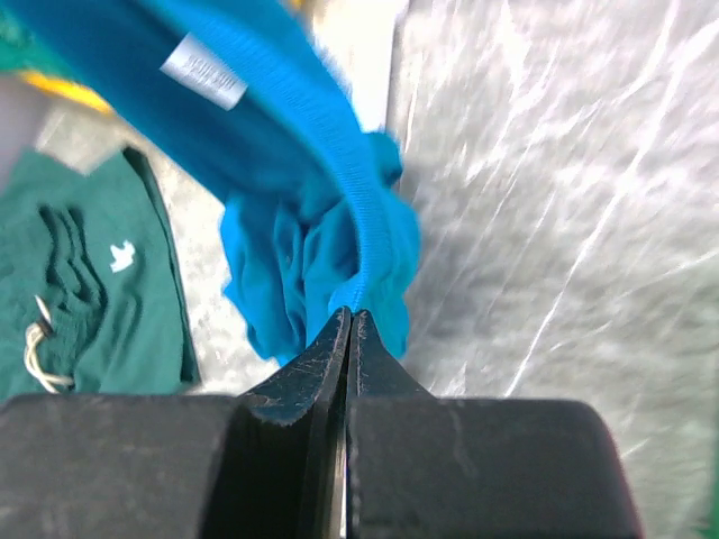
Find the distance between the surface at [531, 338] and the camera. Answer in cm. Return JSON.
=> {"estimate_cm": 33.6}
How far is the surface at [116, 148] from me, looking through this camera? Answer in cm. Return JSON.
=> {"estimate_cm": 53.1}
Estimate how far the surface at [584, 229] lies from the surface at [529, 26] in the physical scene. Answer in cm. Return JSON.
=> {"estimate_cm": 20.1}
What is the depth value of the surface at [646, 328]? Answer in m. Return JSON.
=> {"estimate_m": 0.313}
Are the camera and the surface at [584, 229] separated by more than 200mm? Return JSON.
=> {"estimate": true}
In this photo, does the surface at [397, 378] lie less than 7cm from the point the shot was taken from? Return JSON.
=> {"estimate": false}
